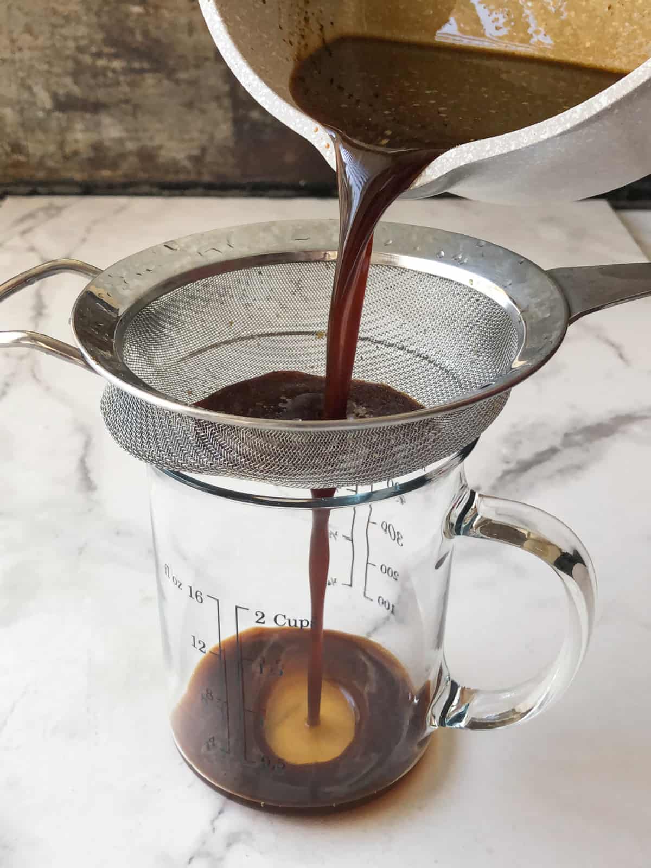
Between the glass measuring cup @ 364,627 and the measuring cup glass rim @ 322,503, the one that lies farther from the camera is the glass measuring cup.
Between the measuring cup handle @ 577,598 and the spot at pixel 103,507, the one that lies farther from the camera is the spot at pixel 103,507.
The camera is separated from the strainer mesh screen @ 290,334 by 51.4 centimetres.
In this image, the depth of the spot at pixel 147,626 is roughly 50.2 centimetres.
